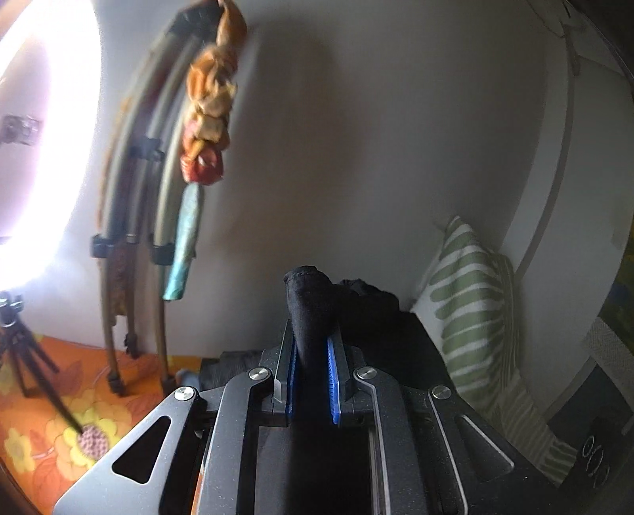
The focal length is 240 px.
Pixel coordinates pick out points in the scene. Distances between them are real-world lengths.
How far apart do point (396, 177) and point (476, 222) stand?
0.373 m

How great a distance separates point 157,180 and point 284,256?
0.226m

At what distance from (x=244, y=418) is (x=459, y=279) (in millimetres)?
545

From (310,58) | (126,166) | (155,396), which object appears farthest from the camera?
(155,396)

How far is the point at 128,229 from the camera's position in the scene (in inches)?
7.46

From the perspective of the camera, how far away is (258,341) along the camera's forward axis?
0.440 metres

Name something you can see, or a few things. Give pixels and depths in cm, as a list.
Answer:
- pale wall (356, 139): 32.7 cm
- striped pillow (467, 301): 45.6 cm
- black pants (313, 305): 10.4 cm

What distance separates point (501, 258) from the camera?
67.5 centimetres

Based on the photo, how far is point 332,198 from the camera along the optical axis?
0.363 m

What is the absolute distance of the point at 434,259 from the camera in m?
0.534

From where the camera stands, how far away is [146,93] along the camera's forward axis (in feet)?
0.449

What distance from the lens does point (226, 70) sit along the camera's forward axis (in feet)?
0.482

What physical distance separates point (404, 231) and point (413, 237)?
35 mm

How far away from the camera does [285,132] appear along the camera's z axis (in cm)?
28.3

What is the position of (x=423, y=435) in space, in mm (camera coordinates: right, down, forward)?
(33, 51, 53)

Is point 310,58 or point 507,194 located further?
point 507,194

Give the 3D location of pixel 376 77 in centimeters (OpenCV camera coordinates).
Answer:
(9.5, -28.0, 28.1)

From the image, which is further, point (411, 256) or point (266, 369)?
point (411, 256)
